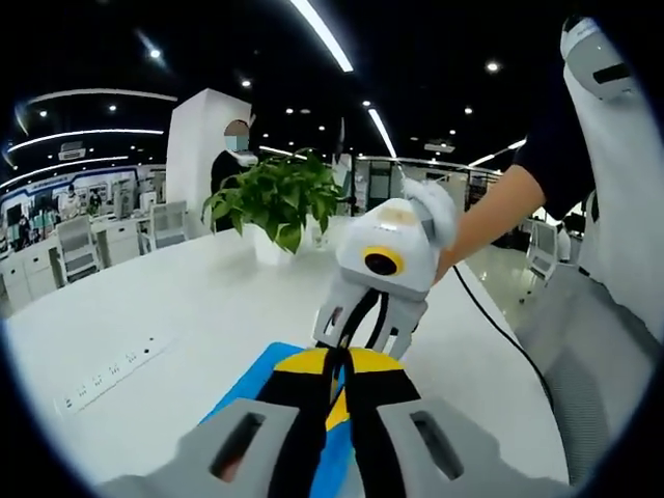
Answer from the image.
Range to the spot at pixel (254, 74)?

About 2.29m.

Which is farther out, the spot at pixel (338, 421) or the plant seen at (276, 198)?

The plant seen at (276, 198) lies farther out.

Measure the spot at pixel (254, 74) to the plant seen at (276, 198), straight line.

Around 3.21m, point to point.

what is distance between the spot at pixel (159, 305) and the spot at pixel (189, 402)

approx 0.28m

Now find how far the spot at pixel (397, 166) is from the spot at pixel (374, 173).

0.67m

Does the spot at pixel (374, 173) appear deeper in the image than the spot at pixel (366, 110)? True or false?

True

The spot at pixel (338, 421) and the spot at pixel (366, 110): distance?

Around 4.49m.

